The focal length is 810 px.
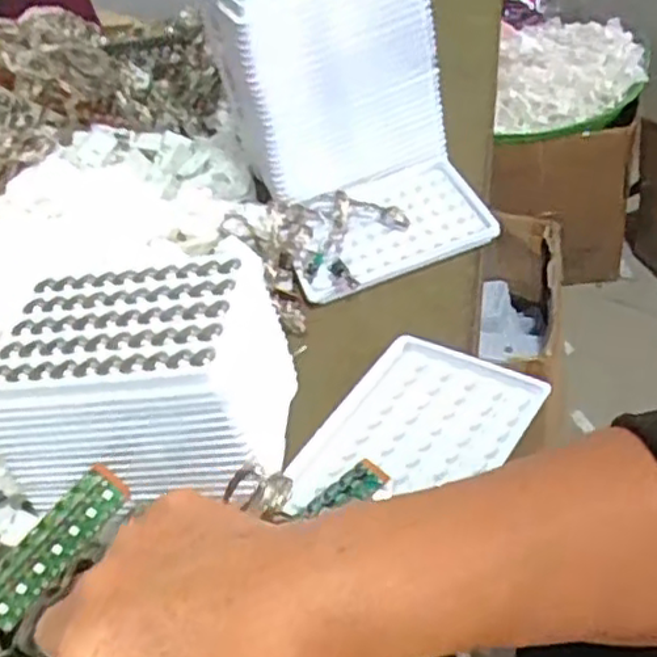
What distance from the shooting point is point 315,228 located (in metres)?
0.549

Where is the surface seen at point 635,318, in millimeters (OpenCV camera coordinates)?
(543, -18, 1418)

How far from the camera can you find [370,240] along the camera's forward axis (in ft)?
1.776

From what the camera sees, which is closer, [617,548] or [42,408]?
[617,548]

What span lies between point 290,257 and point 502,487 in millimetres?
281

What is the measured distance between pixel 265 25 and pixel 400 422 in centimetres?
25.2

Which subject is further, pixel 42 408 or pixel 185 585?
pixel 42 408

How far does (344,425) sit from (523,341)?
78.2 cm

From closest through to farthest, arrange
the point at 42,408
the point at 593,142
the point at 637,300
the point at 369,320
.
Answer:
the point at 42,408 < the point at 369,320 < the point at 593,142 < the point at 637,300

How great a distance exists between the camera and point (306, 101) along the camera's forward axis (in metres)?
0.523

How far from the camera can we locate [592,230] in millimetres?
1400

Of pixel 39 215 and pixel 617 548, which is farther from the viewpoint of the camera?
pixel 39 215

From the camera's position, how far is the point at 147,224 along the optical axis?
53.2 centimetres

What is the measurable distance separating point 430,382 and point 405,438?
0.137ft

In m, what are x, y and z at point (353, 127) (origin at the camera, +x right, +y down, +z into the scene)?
(0.017, -0.137, 0.554)

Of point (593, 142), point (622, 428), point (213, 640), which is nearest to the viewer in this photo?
point (213, 640)

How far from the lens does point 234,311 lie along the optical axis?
0.392 meters

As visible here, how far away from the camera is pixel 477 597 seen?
25.4 cm

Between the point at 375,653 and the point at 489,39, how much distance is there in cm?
71.8

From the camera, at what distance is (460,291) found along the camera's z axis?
487 millimetres

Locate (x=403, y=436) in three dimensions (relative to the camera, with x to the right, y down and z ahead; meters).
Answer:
(0.039, 0.056, 0.417)

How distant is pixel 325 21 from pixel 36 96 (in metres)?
0.235

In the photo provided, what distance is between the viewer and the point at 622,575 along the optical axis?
0.265 metres
